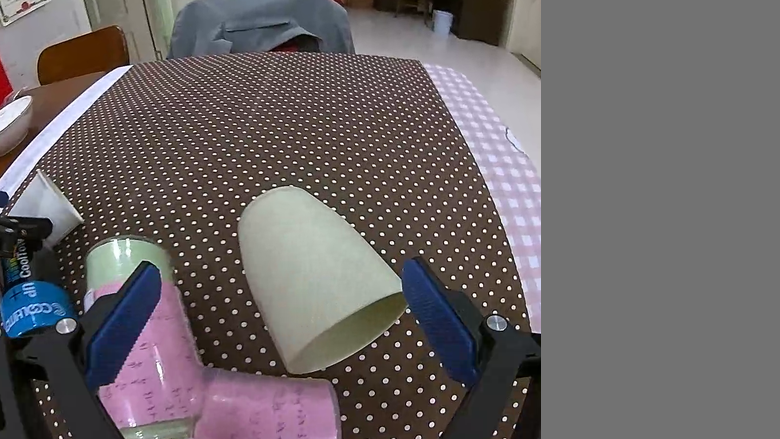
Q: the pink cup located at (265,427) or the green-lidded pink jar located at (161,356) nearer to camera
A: The pink cup
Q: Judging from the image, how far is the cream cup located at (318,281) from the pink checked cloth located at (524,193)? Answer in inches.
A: 10.7 in
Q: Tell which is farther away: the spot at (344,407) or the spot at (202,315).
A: The spot at (202,315)
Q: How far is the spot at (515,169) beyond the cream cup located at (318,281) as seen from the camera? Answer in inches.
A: 4.8 in
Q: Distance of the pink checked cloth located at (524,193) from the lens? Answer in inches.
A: 9.4 in
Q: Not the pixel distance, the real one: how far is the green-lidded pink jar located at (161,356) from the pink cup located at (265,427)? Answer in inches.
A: 2.4 in
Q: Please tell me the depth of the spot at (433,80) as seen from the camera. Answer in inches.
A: 15.6 in
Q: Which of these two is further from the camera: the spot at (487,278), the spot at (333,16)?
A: The spot at (333,16)
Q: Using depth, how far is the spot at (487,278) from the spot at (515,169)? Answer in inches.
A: 6.5 in
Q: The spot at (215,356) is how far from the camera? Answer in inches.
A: 7.4 in
